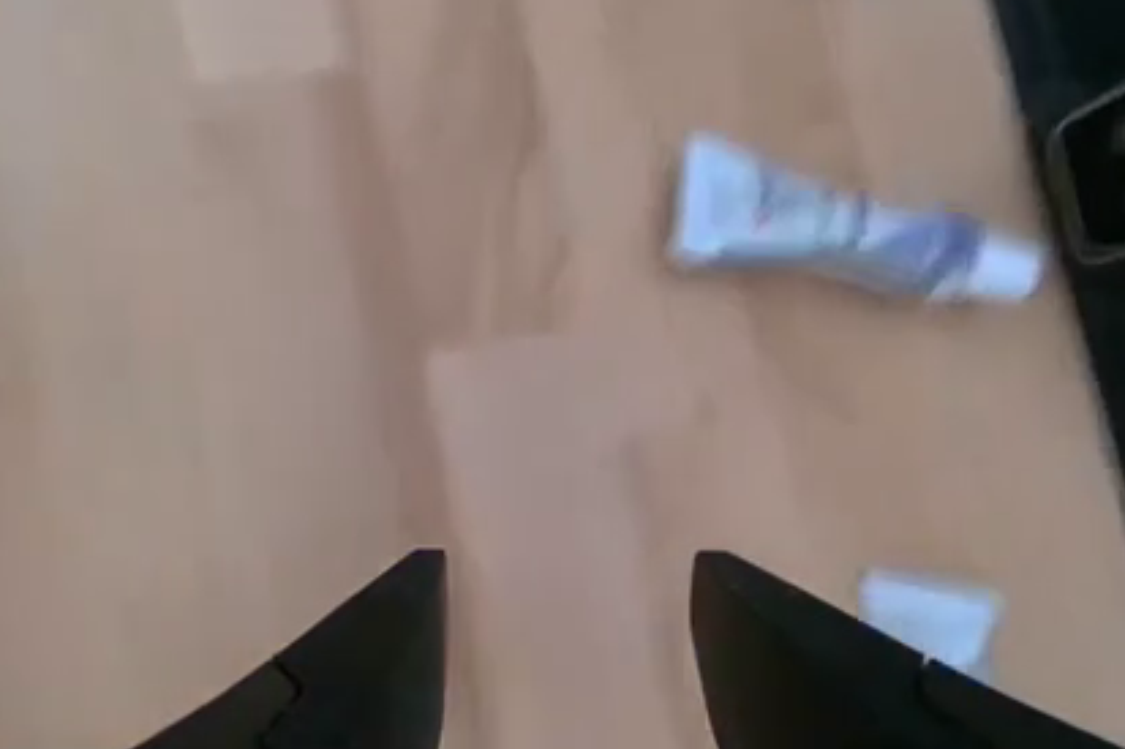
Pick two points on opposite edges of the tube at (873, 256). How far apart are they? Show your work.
Actual span ~ 10.2 cm
Edge pixels: (674, 192), (1014, 302)
Apparent span = sqrt((1014 - 674)**2 + (302 - 192)**2) = 357 px
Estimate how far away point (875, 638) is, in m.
0.079
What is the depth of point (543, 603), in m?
0.226
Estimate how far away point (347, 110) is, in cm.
23.2
